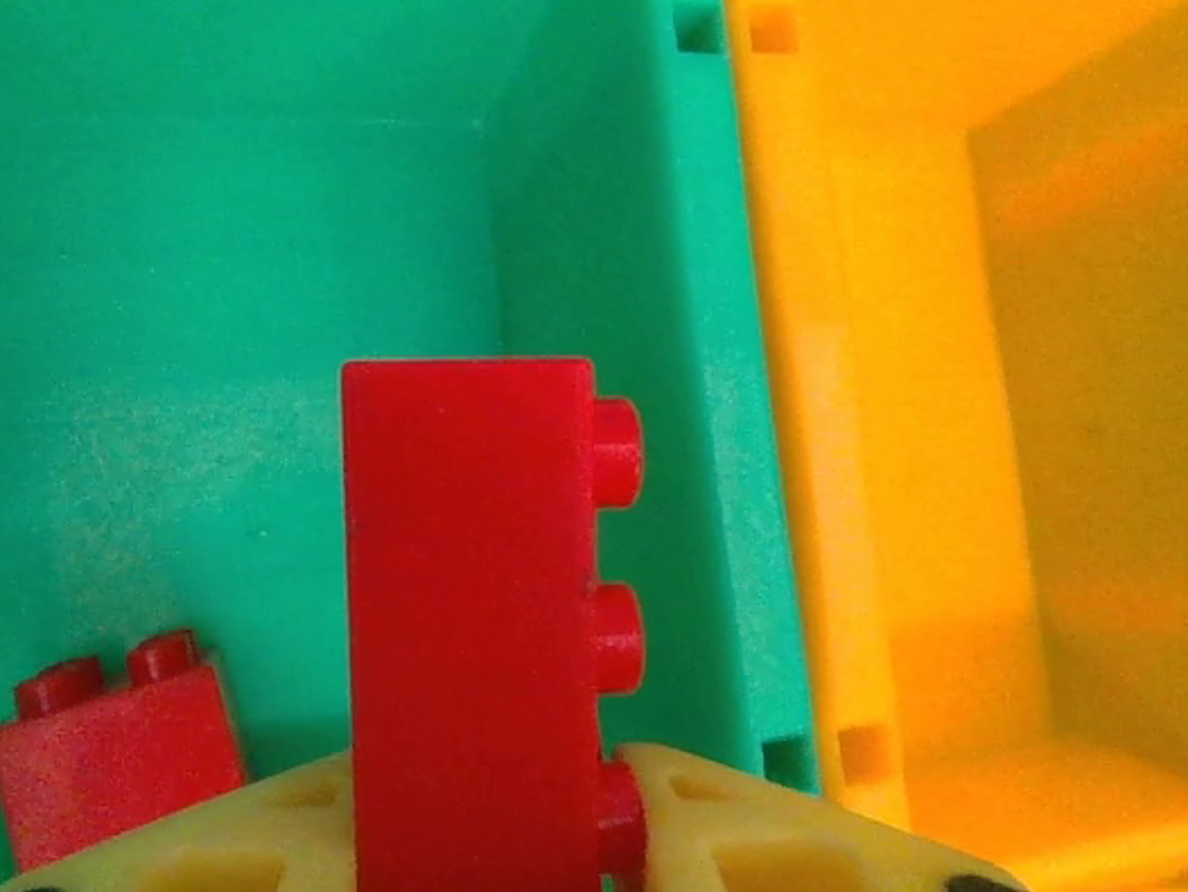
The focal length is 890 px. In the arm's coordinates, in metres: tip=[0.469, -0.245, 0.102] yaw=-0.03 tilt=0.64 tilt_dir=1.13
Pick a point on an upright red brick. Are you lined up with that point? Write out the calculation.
Upright red brick: pixel (466, 599)
Spot straight below the gripper: (503, 792)
Offset right in the image ≈ -0.011 m
Offset up in the image ≈ 0.021 m
Image right, in the arm's axes = (cos(yaw), sin(yaw)) = (cos(-0.03), sin(-0.03)) = (1.000, -0.030)
Image up, in the arm's axes = (-sin(yaw), cos(yaw)) = (0.030, 1.000)
Move = offset right × image right + offset up × image up = -0.011 × (1.000, -0.030) + 0.021 × (0.030, 1.000) = (-0.010, 0.021) m
Goal = tip + move = (0.469, -0.245) + (-0.010, 0.021) = (0.459, -0.224) m
Length of the move = √((-0.010)² + 0.021²) = 0.023 m
Lined up (within 0.02 m)? 0.023 ≥ 0.02, so no
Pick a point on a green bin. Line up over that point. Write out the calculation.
Green bin: pixel (217, 260)
Spot straight below the gripper: (503, 792)
Offset right in the image ≈ -0.032 m
Offset up in the image ≈ 0.082 m
Image right, in the arm's axes = (cos(yaw), sin(yaw)) = (cos(-0.03), sin(-0.03)) = (1.000, -0.030)
Image up, in the arm's axes = (-sin(yaw), cos(yaw)) = (0.030, 1.000)
Move = offset right × image right + offset up × image up = -0.032 × (1.000, -0.030) + 0.082 × (0.030, 1.000) = (-0.030, 0.083) m
Goal = tip + move = (0.469, -0.245) + (-0.030, 0.083) = (0.439, -0.162) m
Length of the move = √((-0.030)² + 0.083²) = 0.088 m
Already lined up (within 0.02 m)? 0.088 ≥ 0.02, so no
